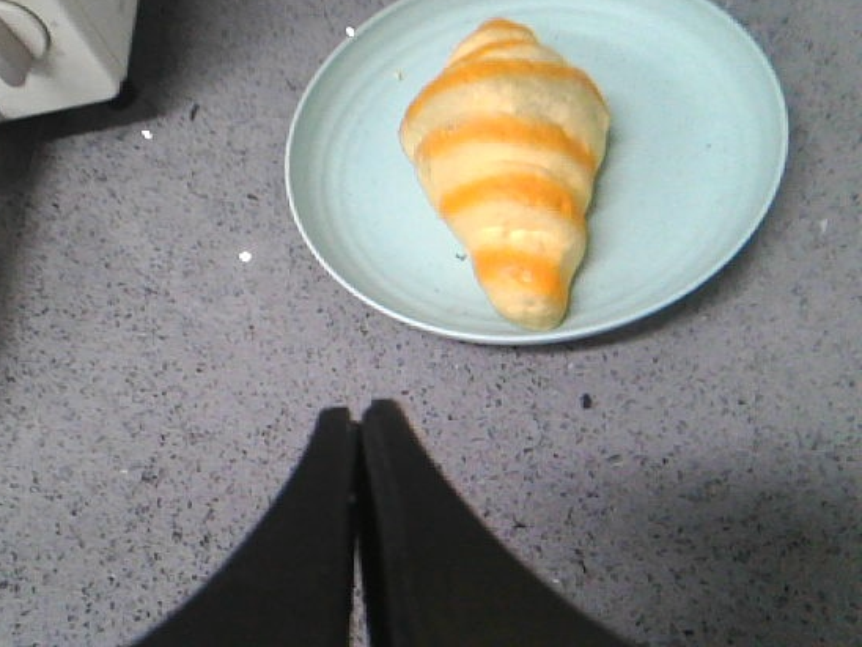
[request] How wide is the bread, so I know how far to open the claw (centimeters)?
[reply] approx. 7.8cm
[request] I'm wondering how far the bread at (504,136) is from the pale green plate at (699,128). [centimeters]
[reply] approx. 9.2cm
